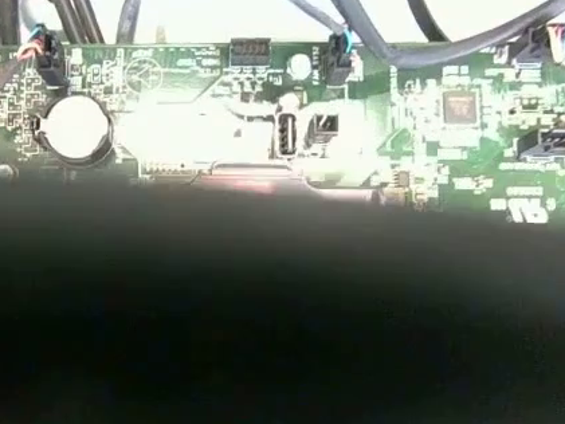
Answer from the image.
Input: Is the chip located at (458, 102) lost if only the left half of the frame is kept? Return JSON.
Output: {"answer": "yes"}
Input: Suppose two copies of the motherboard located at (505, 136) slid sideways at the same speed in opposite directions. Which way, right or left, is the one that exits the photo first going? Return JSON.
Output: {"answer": "right"}
